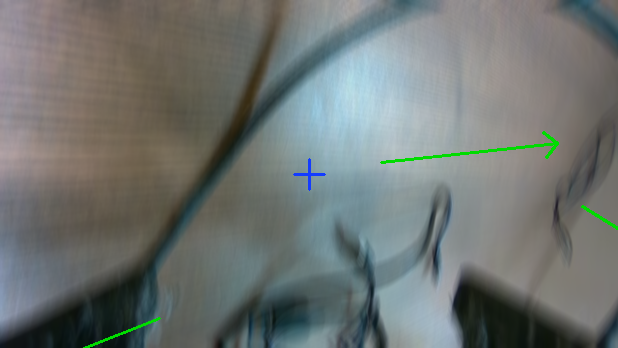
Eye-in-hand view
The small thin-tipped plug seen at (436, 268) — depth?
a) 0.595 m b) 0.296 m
b
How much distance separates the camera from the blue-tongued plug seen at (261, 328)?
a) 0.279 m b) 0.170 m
b
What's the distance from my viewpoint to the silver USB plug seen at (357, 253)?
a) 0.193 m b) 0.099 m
a
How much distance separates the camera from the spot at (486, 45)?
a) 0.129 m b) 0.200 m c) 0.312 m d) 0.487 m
b
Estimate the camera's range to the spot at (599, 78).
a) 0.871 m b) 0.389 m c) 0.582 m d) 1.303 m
b
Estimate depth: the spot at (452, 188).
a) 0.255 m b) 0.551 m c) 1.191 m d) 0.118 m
a
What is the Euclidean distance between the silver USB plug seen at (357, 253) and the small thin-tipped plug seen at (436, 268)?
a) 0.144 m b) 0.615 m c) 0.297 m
a
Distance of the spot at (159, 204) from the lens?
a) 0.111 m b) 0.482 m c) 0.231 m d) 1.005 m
a
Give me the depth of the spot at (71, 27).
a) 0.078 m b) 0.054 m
a
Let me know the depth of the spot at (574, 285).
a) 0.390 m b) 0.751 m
b
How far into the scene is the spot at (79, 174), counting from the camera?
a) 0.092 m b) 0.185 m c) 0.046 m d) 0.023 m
a
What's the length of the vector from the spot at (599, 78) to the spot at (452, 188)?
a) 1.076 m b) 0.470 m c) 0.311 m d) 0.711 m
c
